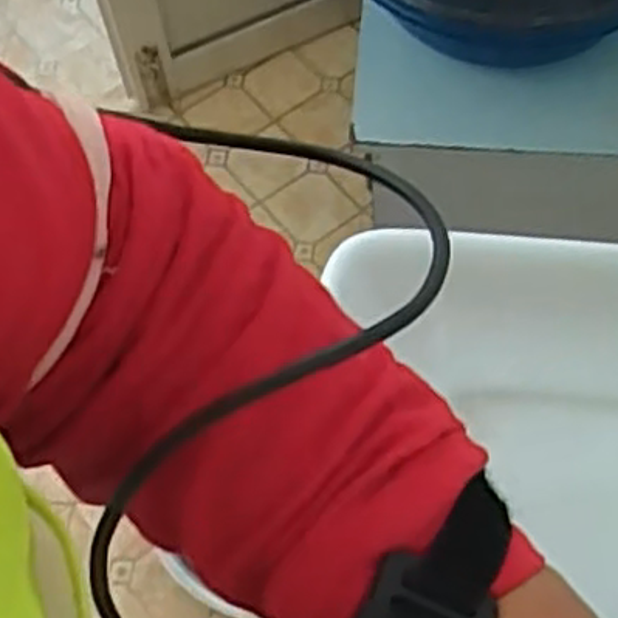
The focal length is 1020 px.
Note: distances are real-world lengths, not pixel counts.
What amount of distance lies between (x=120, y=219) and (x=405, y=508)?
11.1 cm

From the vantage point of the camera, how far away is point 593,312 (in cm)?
44.1

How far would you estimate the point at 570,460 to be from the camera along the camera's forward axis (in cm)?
43.4

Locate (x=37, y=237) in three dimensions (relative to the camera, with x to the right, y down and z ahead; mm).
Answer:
(-62, -17, 239)

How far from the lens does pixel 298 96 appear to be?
161.9cm

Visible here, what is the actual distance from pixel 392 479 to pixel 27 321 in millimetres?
109

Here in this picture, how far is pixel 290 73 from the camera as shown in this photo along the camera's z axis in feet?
5.321

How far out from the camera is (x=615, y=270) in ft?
1.440

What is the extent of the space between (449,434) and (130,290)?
4.10 inches

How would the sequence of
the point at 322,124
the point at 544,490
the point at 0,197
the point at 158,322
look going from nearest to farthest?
the point at 0,197 < the point at 158,322 < the point at 544,490 < the point at 322,124

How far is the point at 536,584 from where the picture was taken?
0.298 meters

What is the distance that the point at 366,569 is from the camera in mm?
288

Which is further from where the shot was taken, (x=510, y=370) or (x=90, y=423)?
(x=510, y=370)

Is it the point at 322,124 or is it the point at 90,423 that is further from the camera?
the point at 322,124

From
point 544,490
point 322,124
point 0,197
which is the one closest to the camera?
point 0,197

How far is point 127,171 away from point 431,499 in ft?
0.406

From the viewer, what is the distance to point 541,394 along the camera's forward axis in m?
0.446

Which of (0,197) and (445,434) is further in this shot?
(445,434)

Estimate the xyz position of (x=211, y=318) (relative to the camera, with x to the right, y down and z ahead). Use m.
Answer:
(-0.027, 0.002, 0.292)

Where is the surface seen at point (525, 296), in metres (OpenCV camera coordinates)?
(0.096, -0.005, 0.446)

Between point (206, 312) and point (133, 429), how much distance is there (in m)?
0.040

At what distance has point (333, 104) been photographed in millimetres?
1646
